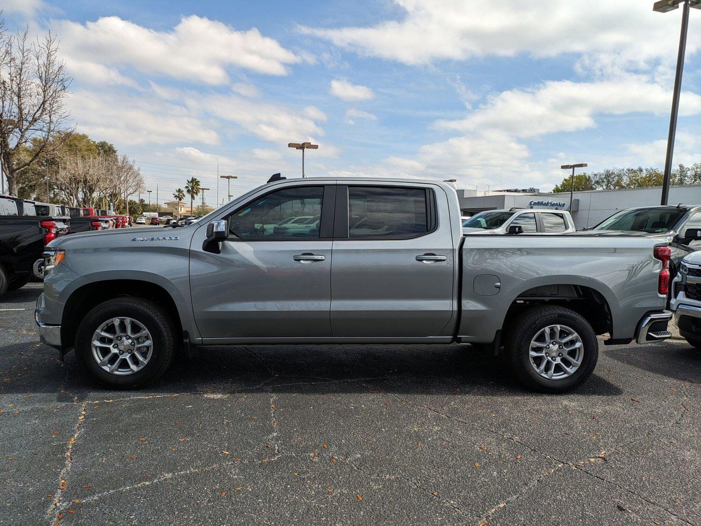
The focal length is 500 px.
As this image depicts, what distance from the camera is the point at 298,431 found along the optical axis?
366cm

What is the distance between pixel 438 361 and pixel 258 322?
2.25 metres

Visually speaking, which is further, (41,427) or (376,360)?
(376,360)

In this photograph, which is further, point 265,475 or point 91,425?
point 91,425

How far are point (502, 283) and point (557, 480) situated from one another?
5.97 ft

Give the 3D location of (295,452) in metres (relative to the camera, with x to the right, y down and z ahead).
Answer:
(-0.37, 1.26, 3.34)

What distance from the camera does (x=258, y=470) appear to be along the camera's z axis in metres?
3.10

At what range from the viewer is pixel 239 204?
4.48m

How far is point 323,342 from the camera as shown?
4.58 meters

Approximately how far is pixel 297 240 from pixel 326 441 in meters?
1.75

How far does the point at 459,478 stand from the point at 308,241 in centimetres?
230

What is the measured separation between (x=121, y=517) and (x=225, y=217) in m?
2.54

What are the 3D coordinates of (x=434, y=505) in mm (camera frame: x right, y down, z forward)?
(463, 1338, 2762)

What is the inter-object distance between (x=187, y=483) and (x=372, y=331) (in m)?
2.06

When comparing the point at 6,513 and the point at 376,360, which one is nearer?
the point at 6,513

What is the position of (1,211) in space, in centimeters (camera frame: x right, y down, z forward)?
(-826, -121, 1188)

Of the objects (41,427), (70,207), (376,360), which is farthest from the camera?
(70,207)

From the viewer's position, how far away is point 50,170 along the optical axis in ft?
190

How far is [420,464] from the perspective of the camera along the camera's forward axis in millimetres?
3213

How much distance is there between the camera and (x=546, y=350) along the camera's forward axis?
14.9 feet

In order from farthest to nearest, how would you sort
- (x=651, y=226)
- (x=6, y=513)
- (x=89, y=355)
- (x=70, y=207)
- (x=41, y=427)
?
(x=70, y=207) > (x=651, y=226) > (x=89, y=355) > (x=41, y=427) > (x=6, y=513)

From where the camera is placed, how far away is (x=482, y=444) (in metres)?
3.52

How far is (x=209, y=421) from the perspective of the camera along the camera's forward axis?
382cm
